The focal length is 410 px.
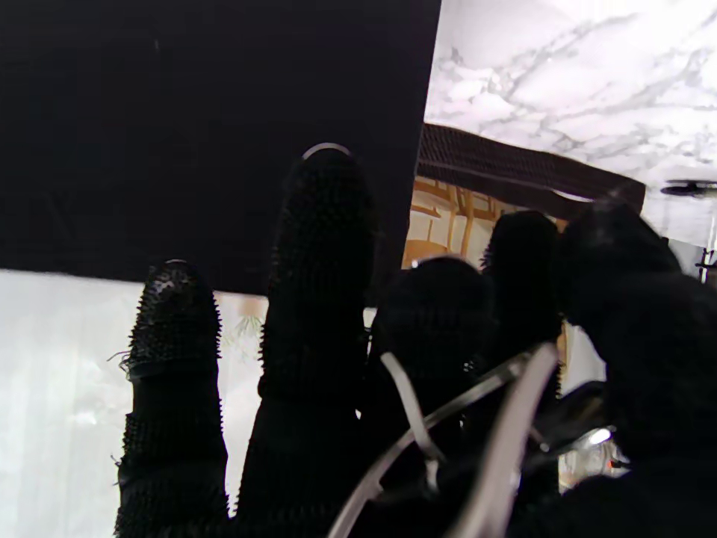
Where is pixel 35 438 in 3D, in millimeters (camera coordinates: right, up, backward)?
(-372, -195, -481)

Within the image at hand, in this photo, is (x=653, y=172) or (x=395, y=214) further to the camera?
(x=653, y=172)

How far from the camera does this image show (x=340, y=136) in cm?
15.3

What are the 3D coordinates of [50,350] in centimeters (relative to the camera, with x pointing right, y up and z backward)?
(-36.0, -9.5, -49.1)

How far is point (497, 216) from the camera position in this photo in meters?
0.919

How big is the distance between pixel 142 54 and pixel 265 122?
4.1 centimetres

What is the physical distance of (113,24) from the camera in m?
0.130

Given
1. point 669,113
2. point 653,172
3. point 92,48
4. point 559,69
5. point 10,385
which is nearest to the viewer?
point 92,48

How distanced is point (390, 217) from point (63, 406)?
20.74 inches

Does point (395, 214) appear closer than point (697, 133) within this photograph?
Yes

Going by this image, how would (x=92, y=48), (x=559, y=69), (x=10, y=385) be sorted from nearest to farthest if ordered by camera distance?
(x=92, y=48), (x=559, y=69), (x=10, y=385)

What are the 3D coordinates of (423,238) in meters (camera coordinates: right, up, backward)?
(0.128, 0.058, -0.788)

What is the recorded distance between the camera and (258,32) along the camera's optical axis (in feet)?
0.464

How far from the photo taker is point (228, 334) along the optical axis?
1.933 feet

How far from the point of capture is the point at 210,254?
0.465ft

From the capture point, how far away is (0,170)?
0.125 metres

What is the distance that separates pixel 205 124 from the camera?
13.9 centimetres

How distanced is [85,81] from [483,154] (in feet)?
1.047

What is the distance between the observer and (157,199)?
13.6cm

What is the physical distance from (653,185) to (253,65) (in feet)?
1.530

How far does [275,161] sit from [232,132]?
1.7 cm

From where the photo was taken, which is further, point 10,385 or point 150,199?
point 10,385
